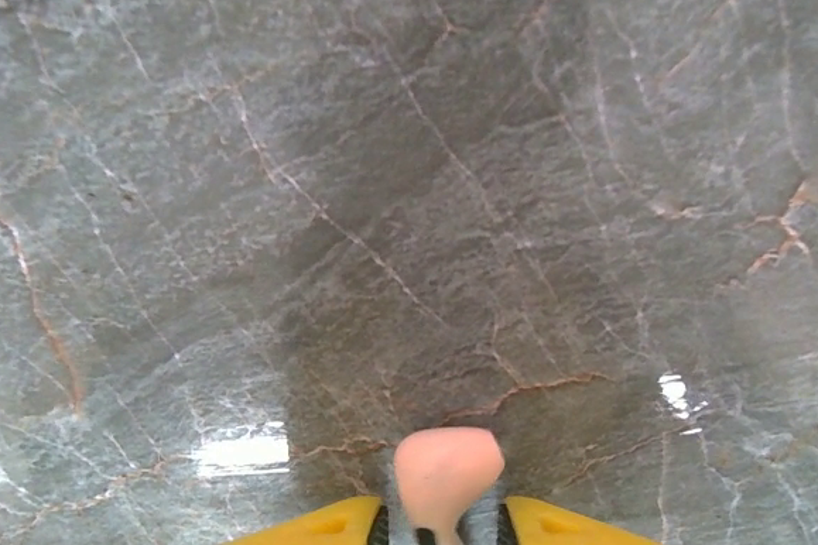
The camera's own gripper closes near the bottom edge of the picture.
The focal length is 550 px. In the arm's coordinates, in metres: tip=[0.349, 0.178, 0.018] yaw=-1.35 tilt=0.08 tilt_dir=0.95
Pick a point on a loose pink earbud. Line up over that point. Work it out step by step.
Loose pink earbud: pixel (445, 476)
Spot straight below the gripper: (444, 522)
Offset right in the image ≈ 0.001 m
Offset up in the image ≈ 0.012 m
Image right, in the arm's axes = (cos(yaw), sin(yaw)) = (cos(-1.35), sin(-1.35)) = (0.219, -0.976)
Image up, in the arm's axes = (-sin(yaw), cos(yaw)) = (0.976, 0.219)
Move = offset right * image right + offset up * image up = 0.001 * (0.219, -0.976) + 0.012 * (0.976, 0.219) = (0.012, 0.002) m
Target = tip + move = (0.349, 0.178) + (0.012, 0.002) = (0.361, 0.180) m
Distance to move = sqrt(0.012^2 + 0.002^2) = 0.012 m
Lined up before the move (within 0.02 m)? 0.012 < 0.02, so yes
